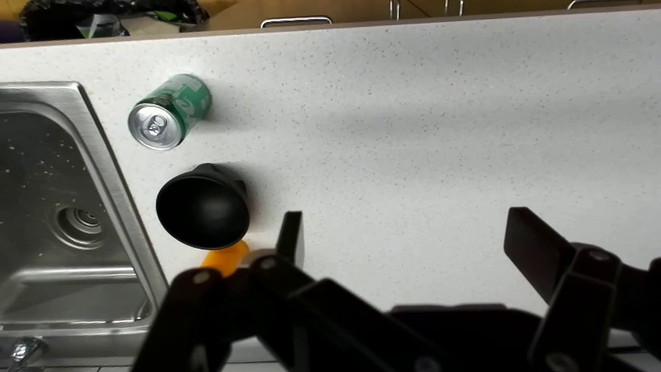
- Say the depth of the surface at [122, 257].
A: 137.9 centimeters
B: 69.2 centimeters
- B
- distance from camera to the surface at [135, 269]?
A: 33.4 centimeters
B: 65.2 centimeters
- B
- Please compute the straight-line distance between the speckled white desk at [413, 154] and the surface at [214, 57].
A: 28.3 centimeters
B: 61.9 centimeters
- A
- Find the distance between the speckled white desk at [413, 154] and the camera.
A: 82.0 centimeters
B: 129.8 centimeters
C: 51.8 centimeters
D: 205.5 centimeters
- C
